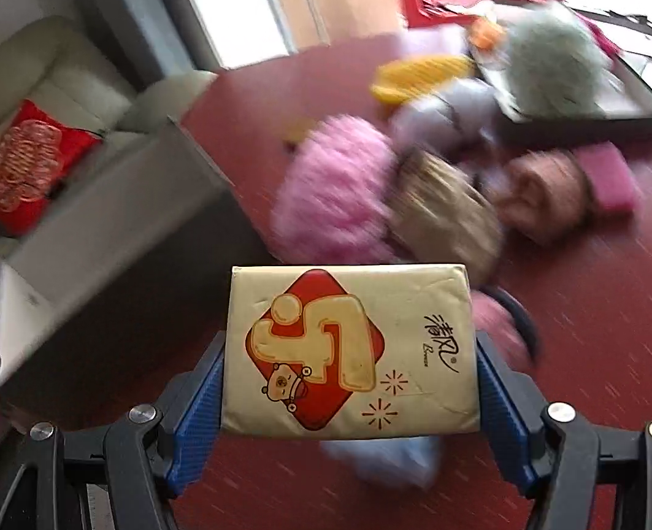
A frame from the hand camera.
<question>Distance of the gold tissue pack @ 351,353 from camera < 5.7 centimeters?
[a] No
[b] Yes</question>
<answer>[a] No</answer>
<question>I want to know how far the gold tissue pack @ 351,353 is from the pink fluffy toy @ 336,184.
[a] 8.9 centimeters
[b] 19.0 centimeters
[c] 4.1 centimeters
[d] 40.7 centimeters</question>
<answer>[b] 19.0 centimeters</answer>
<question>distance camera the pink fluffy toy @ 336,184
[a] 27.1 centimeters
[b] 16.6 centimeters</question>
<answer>[a] 27.1 centimeters</answer>
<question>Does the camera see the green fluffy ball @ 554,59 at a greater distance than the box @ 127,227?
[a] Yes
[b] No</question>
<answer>[b] No</answer>
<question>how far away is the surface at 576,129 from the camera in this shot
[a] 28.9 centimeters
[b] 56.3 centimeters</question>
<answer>[a] 28.9 centimeters</answer>
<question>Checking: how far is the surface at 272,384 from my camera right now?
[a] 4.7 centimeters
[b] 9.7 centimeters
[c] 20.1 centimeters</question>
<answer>[b] 9.7 centimeters</answer>
